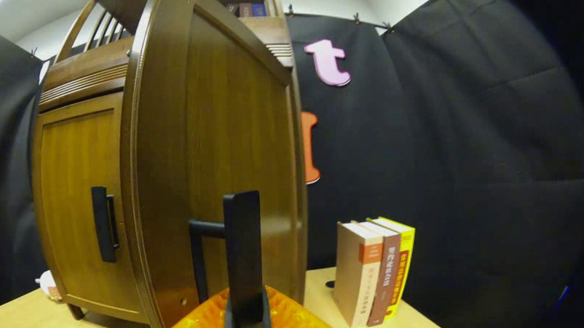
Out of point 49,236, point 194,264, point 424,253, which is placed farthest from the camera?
point 424,253

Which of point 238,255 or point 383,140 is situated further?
point 383,140

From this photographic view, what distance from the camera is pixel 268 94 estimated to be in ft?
0.98

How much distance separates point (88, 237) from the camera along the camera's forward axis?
11.40 inches

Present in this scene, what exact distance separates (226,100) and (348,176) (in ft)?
2.56

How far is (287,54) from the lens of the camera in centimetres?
37.9

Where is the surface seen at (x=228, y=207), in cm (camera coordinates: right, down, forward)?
(-3.0, 2.4, 10.5)

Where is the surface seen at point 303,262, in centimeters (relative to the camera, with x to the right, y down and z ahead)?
(2.5, 18.4, 35.7)

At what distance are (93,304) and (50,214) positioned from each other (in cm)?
25.2

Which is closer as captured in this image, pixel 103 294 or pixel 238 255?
pixel 238 255

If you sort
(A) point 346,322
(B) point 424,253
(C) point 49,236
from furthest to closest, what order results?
(B) point 424,253 > (A) point 346,322 > (C) point 49,236

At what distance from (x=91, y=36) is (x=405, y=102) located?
52.30 inches

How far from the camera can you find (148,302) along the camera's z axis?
0.10 m

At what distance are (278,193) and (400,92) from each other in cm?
101.9

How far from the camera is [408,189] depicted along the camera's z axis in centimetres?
95.1

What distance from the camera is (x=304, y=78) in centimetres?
94.5

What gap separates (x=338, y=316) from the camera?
47.5cm

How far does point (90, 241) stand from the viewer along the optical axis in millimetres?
290

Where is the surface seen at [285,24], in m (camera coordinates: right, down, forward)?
(0.004, -0.322, 0.393)

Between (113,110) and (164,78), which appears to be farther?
(113,110)

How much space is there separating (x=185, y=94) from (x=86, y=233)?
15.49 inches

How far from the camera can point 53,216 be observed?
0.27m

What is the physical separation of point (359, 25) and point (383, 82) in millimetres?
460
